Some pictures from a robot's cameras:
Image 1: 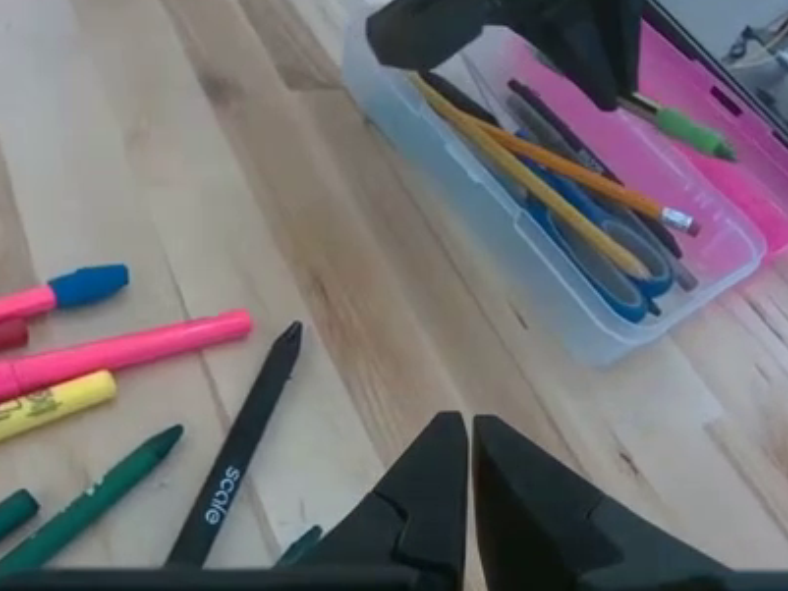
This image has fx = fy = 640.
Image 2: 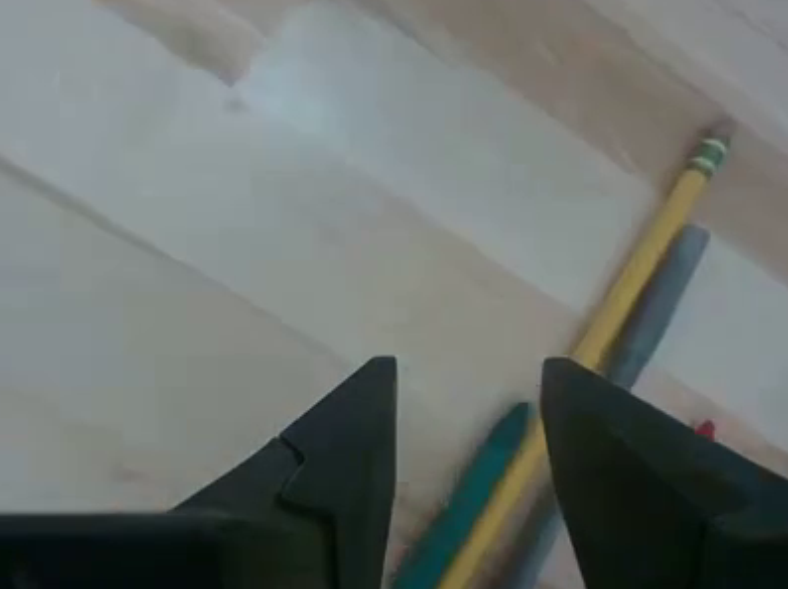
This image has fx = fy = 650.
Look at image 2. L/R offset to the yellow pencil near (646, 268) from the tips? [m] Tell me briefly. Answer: I'd say 0.056 m to the right.
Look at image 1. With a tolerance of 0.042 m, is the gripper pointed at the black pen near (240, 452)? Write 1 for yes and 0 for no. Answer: 0
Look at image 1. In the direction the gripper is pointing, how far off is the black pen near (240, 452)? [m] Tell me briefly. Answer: 0.075 m along the approach axis.
